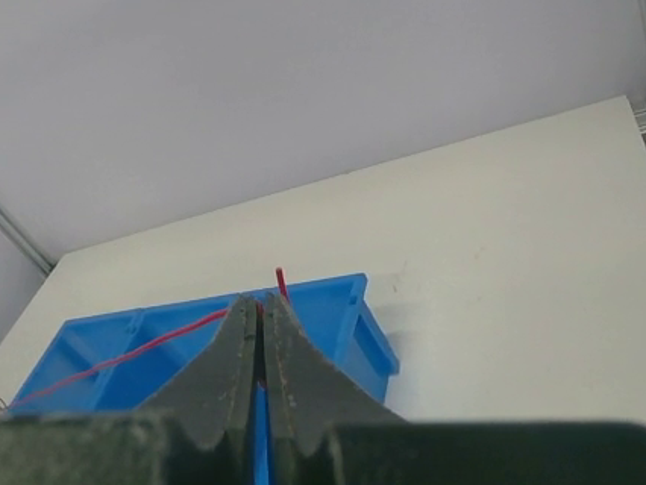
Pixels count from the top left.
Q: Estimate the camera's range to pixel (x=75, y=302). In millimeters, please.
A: Its depth is about 1067 millimeters.
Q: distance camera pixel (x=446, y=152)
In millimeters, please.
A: The camera is 907 millimeters from pixel (x=446, y=152).
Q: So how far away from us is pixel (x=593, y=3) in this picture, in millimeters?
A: Close to 758 millimeters.
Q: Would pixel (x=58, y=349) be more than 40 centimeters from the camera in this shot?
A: Yes
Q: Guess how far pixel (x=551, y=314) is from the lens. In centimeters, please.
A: About 60.9 centimeters from the camera.
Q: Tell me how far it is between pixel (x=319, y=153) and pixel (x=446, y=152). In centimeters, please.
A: Somewhere around 20.4 centimeters.
